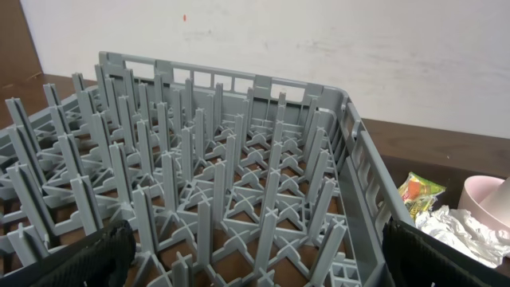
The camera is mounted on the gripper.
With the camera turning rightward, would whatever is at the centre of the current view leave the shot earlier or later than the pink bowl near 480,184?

Earlier.

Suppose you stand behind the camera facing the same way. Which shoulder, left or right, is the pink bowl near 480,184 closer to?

Right.

